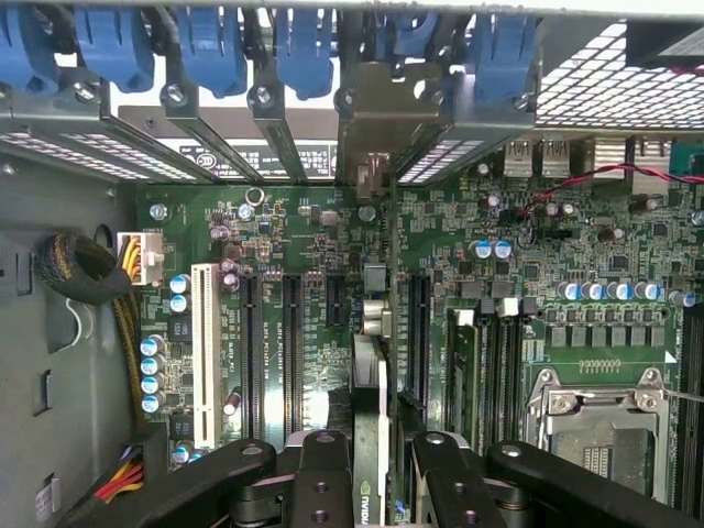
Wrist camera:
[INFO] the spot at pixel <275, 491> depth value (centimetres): 9.1
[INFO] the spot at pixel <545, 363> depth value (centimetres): 21.8
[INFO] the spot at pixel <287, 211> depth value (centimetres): 20.9
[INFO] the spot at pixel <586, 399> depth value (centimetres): 21.7
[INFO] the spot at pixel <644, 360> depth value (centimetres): 22.1
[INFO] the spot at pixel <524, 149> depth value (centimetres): 19.6
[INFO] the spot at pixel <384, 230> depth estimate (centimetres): 21.2
